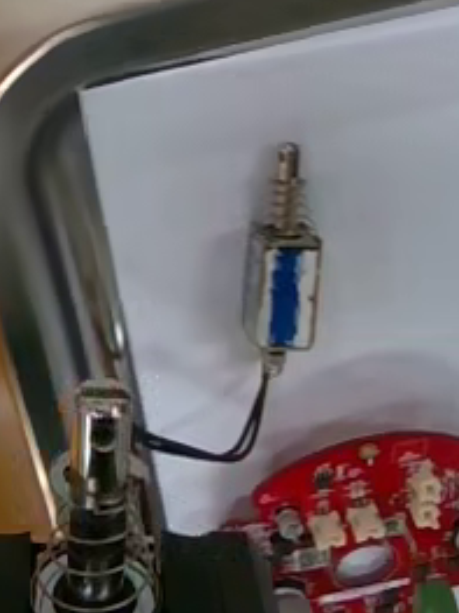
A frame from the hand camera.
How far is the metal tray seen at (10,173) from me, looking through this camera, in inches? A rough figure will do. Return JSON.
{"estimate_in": 8}
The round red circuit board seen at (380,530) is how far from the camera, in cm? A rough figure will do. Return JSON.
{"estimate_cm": 28}
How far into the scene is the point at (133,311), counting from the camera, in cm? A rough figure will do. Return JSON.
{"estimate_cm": 24}
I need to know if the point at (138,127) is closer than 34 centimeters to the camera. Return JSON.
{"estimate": true}
